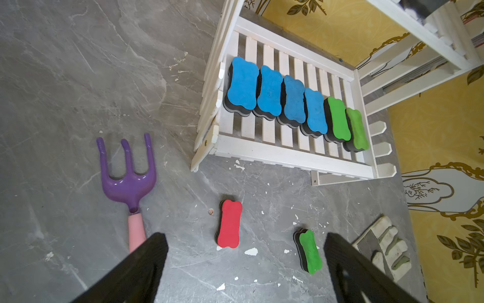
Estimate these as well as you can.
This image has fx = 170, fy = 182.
For a 7 cm opening, is the red eraser near (x=229, y=224) narrow enough? yes
What's the distance between the red eraser near (x=229, y=224) and the purple garden fork near (x=128, y=172)? (Unit: centimeters) approx. 18.1 cm
